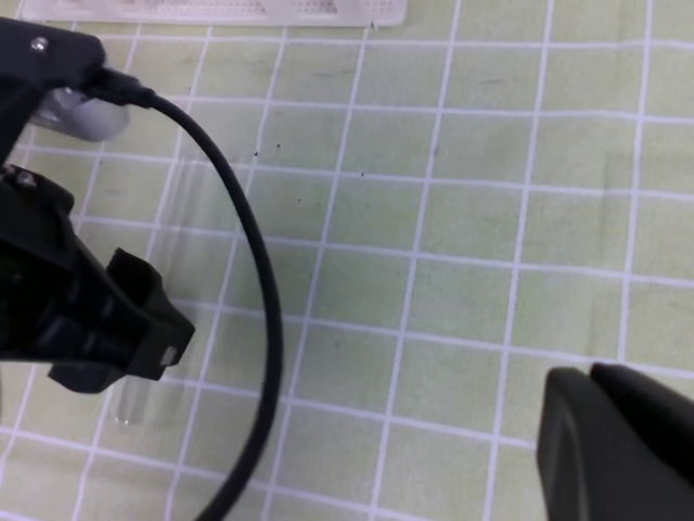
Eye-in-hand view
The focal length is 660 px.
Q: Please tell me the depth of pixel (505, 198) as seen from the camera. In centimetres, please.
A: 31.9 cm
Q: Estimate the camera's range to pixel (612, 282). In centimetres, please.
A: 29.6 cm
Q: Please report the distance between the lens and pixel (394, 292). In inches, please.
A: 12.5 in
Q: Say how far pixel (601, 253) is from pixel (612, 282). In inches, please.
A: 0.6 in
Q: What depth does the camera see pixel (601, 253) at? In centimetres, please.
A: 30.1 cm
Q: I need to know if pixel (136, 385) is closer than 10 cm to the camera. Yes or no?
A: no
